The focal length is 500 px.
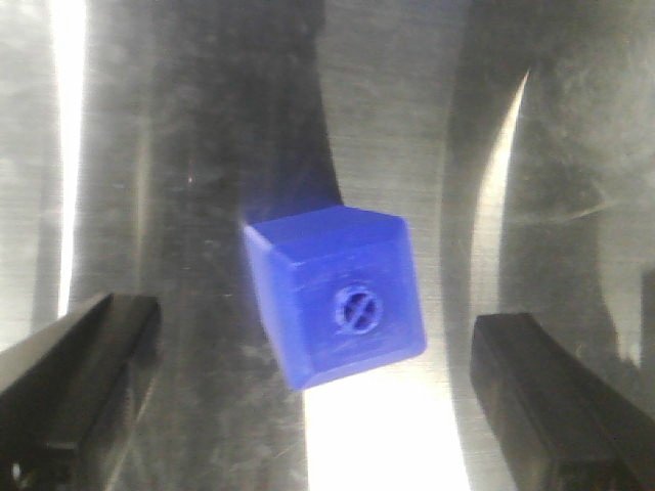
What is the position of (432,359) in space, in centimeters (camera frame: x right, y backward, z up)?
(5.2, -22.5, -6.0)

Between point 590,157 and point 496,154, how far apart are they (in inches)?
1.93

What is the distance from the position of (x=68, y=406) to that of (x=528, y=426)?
0.073 metres

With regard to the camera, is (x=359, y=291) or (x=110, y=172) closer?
(x=359, y=291)

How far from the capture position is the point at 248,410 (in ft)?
0.674

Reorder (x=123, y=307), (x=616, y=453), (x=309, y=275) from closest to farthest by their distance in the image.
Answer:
(x=616, y=453), (x=123, y=307), (x=309, y=275)

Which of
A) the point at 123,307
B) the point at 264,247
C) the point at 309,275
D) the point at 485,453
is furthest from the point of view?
the point at 485,453

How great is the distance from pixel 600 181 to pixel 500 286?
7.0cm

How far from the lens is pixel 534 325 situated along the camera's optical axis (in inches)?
4.18

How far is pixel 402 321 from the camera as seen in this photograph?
14.5 centimetres

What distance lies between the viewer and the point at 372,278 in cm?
14.2

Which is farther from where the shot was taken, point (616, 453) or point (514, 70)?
point (514, 70)

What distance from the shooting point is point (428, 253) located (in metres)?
0.221

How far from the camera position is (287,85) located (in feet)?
0.656

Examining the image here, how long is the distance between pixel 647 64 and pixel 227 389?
0.242 metres

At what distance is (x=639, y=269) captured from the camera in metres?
0.250

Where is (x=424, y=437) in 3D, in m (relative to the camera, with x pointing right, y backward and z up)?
(0.048, -0.227, -0.095)

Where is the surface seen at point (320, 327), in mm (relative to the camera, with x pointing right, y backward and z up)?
(2, -137, -28)

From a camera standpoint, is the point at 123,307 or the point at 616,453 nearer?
the point at 616,453

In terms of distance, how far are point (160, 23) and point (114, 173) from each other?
57 millimetres

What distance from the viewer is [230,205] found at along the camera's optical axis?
197 millimetres

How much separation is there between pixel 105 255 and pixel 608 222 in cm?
22.4

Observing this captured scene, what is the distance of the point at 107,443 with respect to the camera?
0.083m
